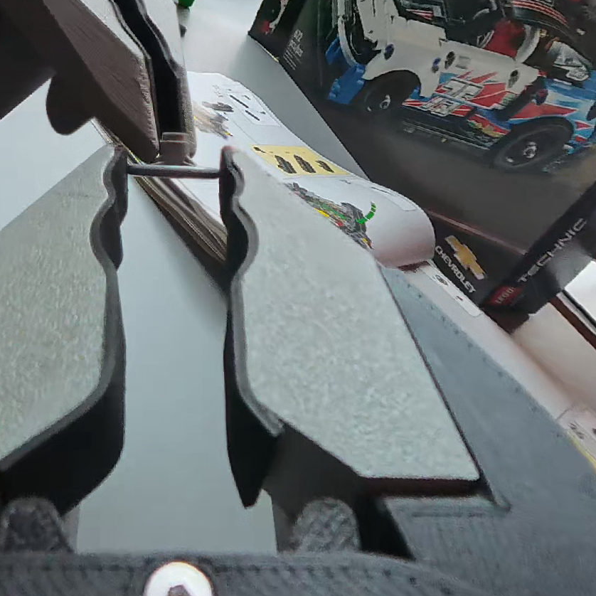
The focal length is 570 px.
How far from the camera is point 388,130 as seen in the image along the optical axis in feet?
1.687

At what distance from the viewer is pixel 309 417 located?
7.5 cm

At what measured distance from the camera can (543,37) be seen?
0.407 m

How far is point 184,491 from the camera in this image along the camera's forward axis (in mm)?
228

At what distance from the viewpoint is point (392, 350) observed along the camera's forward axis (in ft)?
0.285

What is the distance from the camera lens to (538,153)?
0.411 meters

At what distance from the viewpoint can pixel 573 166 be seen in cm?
39.1

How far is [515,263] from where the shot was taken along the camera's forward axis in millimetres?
421
